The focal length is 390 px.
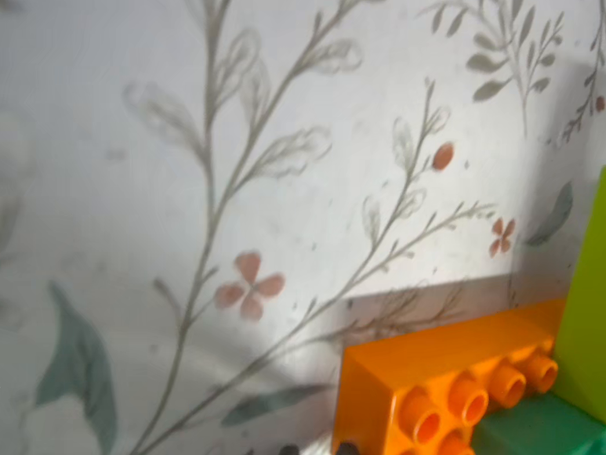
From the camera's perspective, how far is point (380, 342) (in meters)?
0.093

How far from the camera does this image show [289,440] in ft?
0.289

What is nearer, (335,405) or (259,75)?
(259,75)

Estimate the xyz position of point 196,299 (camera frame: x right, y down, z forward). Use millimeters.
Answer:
(-19, 12, 71)

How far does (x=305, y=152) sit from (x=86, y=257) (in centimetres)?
4.0

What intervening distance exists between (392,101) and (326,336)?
0.050 meters

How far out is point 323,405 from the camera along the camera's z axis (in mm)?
90

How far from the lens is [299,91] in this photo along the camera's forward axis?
7.2 centimetres

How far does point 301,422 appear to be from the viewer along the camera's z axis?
3.49 inches

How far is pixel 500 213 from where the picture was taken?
105mm

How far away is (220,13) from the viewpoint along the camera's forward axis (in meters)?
0.063

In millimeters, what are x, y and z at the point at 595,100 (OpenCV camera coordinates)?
(90, -36, 115)

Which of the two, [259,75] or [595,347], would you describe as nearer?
[259,75]

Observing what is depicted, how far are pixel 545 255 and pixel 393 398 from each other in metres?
0.078

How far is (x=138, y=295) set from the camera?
67 mm

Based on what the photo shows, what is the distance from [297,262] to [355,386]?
0.031 metres

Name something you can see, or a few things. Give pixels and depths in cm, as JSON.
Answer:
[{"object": "orange oblong studded plastic brick", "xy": [434, 381], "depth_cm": 8.1}]

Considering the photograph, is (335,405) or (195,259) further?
(335,405)
